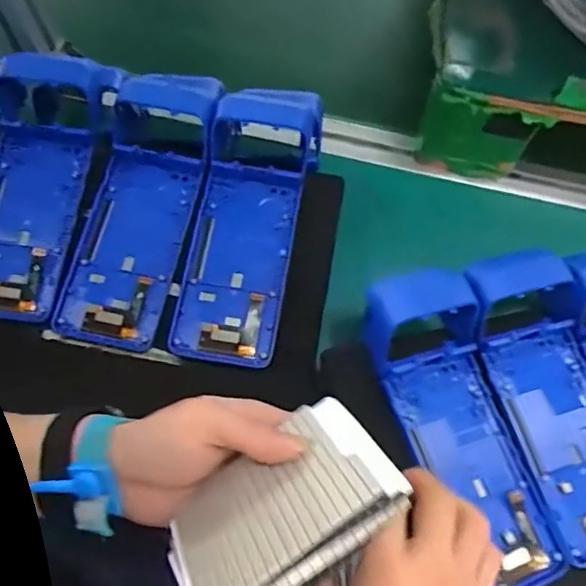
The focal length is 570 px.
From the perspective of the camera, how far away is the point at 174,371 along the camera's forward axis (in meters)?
0.443

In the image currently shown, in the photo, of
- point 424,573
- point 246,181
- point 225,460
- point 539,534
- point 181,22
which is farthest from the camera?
point 181,22

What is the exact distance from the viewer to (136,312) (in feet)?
1.476

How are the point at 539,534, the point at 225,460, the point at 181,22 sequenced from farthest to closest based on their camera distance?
the point at 181,22, the point at 539,534, the point at 225,460

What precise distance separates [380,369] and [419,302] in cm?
5.6

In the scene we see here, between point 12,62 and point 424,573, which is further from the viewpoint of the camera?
point 12,62

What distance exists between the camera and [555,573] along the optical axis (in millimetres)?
392

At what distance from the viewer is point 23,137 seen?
49.2cm

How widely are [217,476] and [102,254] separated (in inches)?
8.85

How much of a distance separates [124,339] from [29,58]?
25.7 cm

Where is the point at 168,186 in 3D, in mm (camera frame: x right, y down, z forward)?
(-107, -91, 492)

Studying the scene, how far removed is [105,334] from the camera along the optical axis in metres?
0.445

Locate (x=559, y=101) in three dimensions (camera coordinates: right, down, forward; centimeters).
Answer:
(21.0, -15.1, 45.3)

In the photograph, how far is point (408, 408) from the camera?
41.3 cm

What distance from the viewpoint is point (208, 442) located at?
311 millimetres

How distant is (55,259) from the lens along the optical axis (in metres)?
0.462

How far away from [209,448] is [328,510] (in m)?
0.074

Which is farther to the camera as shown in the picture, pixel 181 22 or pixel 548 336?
pixel 181 22

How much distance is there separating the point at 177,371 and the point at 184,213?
0.138 meters

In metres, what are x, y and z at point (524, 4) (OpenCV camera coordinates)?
(0.206, -0.256, 0.510)

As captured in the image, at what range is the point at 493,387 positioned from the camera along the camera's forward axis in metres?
0.442

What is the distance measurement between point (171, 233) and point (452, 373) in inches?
9.96

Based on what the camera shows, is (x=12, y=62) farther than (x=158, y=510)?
Yes
